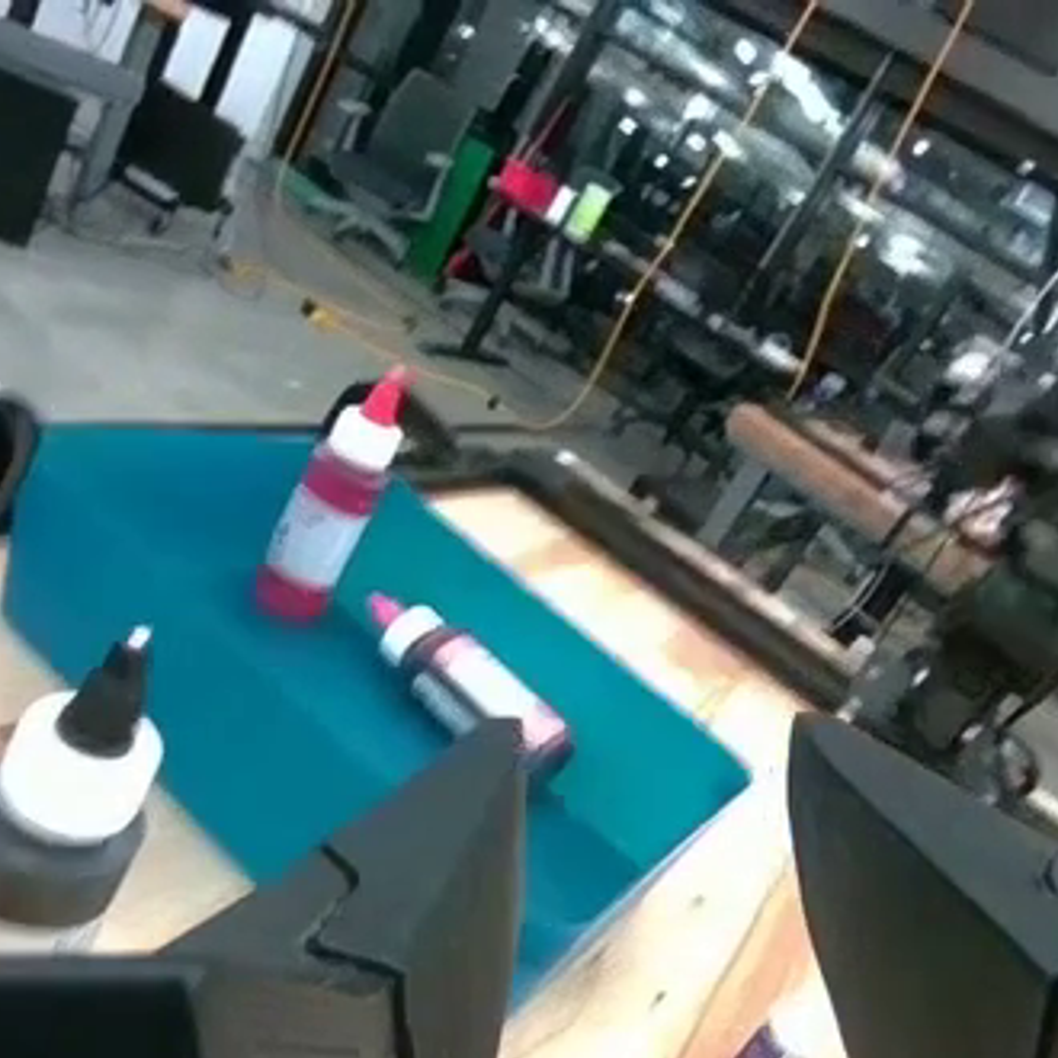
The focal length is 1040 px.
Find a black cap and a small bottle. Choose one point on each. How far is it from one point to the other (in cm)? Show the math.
Black cap: at (104, 710), depth ~ 19.3 cm
Small bottle: at (46, 835), depth ~ 19.5 cm
Offset across the image ~ 2.7 cm
Depth offset = 19.5 - 19.3 = 0.2 cm
Distance = sqrt(offset across the image**2 + depth offset**2) = sqrt(2.7**2 + 0.2**2) = 2.7 cm
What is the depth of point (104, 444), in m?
0.386
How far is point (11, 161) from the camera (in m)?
3.045
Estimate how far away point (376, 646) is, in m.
0.492
